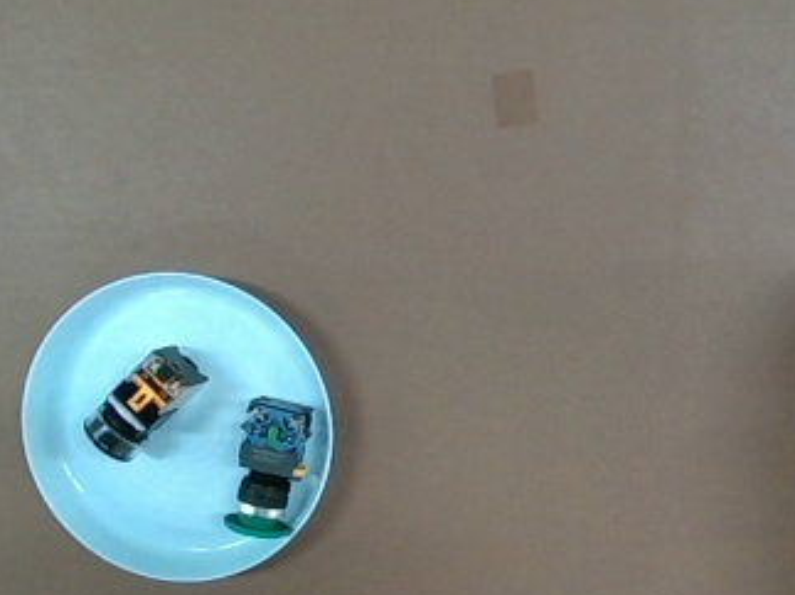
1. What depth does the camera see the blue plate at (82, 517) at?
approximately 58.2 cm
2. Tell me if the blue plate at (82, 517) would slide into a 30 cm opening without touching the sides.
yes
